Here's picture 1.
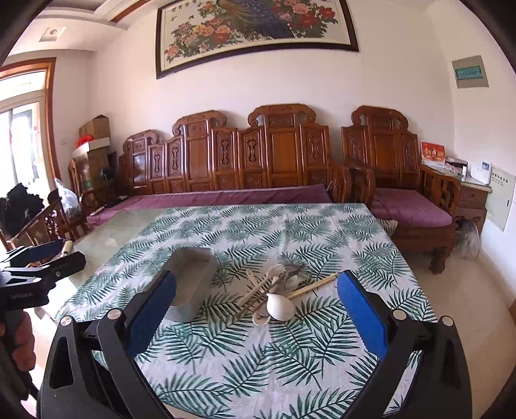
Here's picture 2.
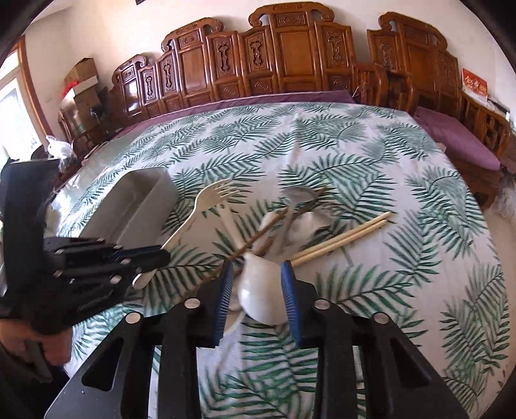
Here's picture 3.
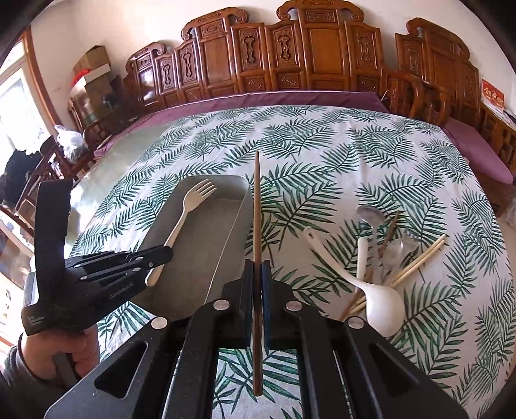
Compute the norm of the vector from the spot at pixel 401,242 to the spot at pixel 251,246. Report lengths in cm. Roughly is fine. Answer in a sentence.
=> The segment joining the spot at pixel 401,242 and the spot at pixel 251,246 has a length of 20cm.
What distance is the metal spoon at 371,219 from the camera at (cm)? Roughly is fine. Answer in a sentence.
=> The metal spoon at 371,219 lies at roughly 25cm from the camera.
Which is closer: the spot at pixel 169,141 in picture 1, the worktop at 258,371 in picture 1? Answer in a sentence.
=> Of the two, the spot at pixel 169,141 in picture 1 and the worktop at 258,371 in picture 1, the one nearest the camera is the worktop at 258,371 in picture 1.
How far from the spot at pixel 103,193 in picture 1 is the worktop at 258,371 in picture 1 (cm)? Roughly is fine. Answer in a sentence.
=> Measured point to point, the worktop at 258,371 in picture 1 and the spot at pixel 103,193 in picture 1 are 210cm apart.
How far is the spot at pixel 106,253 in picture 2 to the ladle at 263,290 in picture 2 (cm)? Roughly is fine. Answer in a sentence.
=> Between the spot at pixel 106,253 in picture 2 and the ladle at 263,290 in picture 2, the distance is 15cm.
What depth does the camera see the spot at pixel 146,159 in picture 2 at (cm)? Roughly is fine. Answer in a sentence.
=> From where the picture was taken, the spot at pixel 146,159 in picture 2 is about 46cm away.
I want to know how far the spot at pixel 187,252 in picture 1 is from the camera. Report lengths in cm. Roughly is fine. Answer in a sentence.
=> The camera sees the spot at pixel 187,252 in picture 1 at a depth of 53cm.
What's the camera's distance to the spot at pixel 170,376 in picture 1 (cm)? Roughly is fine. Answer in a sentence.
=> Along the camera's viewing axis, the spot at pixel 170,376 in picture 1 is 24cm out.
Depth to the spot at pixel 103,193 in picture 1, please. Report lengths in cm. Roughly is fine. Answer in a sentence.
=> The spot at pixel 103,193 in picture 1 lies at roughly 157cm from the camera.
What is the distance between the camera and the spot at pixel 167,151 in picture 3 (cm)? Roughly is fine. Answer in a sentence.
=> Seen from the camera, the spot at pixel 167,151 in picture 3 lies at a depth of 51cm.
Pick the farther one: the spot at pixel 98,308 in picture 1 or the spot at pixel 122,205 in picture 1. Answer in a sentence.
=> Comparing the spot at pixel 122,205 in picture 1 and the spot at pixel 98,308 in picture 1, the more distant object is the spot at pixel 122,205 in picture 1.
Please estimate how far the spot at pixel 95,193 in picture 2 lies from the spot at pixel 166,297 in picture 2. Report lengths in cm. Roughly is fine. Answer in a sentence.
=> The distance of the spot at pixel 95,193 in picture 2 from the spot at pixel 166,297 in picture 2 is about 44cm.
